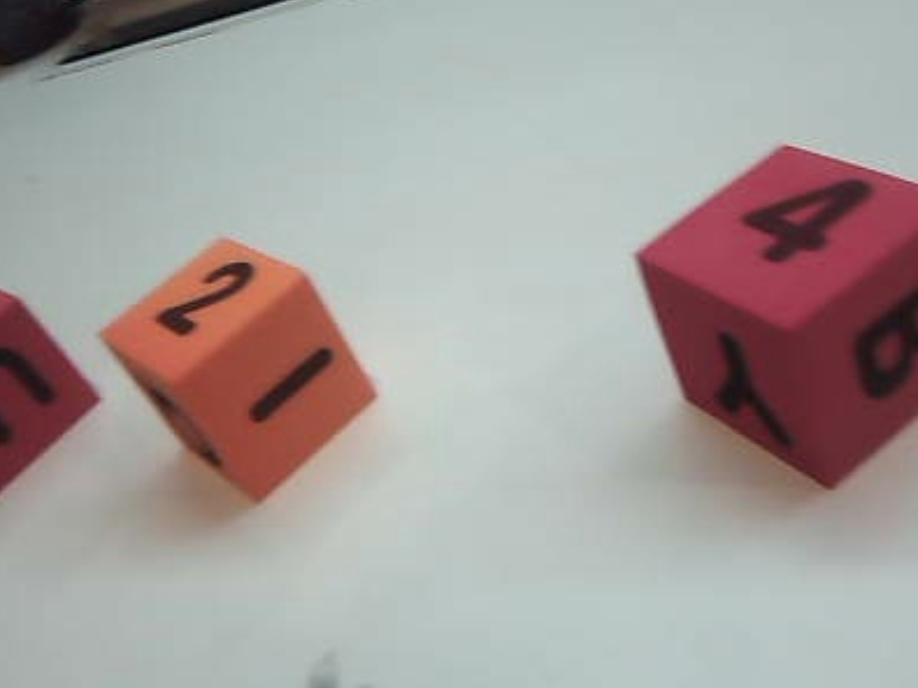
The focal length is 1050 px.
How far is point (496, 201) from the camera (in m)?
0.397
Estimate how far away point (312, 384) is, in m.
0.316
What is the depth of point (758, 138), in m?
0.363
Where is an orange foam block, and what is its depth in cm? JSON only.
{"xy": [242, 366], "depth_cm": 29.9}
